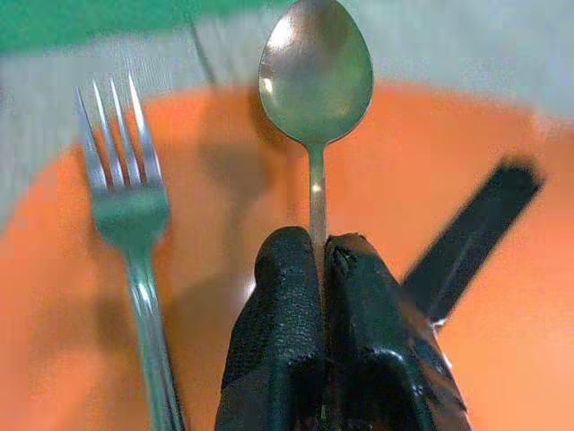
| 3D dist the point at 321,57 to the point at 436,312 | 0.093 metres |
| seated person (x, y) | no seated person in this image |
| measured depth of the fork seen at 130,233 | 0.121 metres |
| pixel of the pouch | no pouch visible |
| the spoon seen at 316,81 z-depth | 0.124 metres |
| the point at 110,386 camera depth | 0.105 metres |
